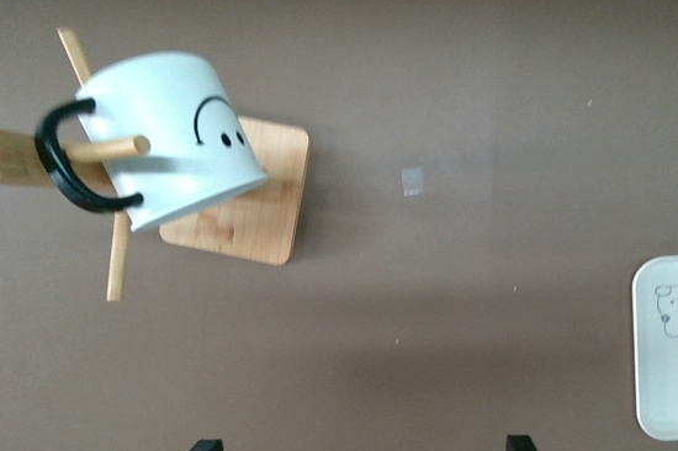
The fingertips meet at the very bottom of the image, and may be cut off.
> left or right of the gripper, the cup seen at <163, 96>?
Left
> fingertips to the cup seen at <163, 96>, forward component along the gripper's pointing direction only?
132 mm
